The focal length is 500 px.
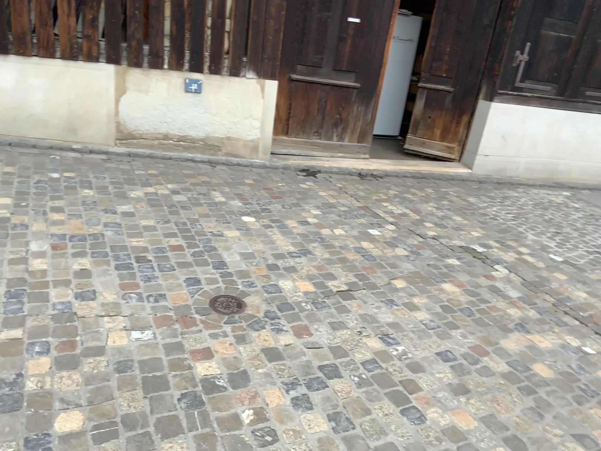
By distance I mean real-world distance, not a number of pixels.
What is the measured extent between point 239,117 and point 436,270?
2.50 meters

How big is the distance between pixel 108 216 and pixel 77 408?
1713 mm

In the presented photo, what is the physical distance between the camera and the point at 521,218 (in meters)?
4.70

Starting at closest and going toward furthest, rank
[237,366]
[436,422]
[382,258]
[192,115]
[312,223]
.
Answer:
[436,422]
[237,366]
[382,258]
[312,223]
[192,115]

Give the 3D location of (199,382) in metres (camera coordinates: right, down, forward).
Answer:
(-0.38, 0.62, 1.98)

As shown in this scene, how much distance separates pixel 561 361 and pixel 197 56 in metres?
3.68

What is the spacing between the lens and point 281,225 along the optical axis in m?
3.61

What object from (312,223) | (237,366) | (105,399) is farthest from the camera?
(312,223)

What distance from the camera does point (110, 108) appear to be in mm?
4398

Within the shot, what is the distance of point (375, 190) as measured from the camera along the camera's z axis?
4.82m

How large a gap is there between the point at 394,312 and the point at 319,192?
1.94 meters

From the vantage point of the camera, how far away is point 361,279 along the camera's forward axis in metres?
3.00

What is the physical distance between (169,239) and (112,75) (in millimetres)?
2005

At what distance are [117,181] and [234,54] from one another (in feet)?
5.35

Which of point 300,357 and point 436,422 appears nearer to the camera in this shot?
point 436,422

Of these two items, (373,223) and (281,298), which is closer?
(281,298)

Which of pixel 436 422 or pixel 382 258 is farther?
pixel 382 258

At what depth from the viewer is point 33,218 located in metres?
3.04

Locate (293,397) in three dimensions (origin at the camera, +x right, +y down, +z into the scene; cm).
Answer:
(-1, 68, 198)

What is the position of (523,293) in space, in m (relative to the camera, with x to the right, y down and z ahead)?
(1.42, 0.42, 3.11)

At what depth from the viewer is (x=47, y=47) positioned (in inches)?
159

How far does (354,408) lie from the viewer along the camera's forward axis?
197 cm

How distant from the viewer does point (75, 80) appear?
167 inches
